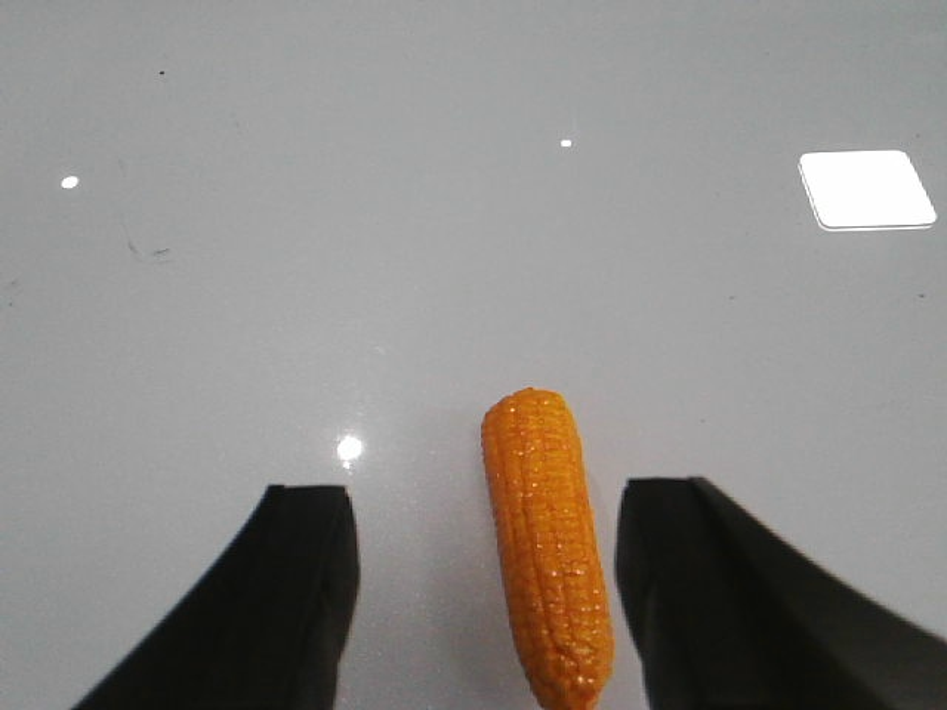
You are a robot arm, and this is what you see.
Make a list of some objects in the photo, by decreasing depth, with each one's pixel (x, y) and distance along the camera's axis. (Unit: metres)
white square: [860, 190]; 0.453 m
orange corn cob: [554, 582]; 0.278 m

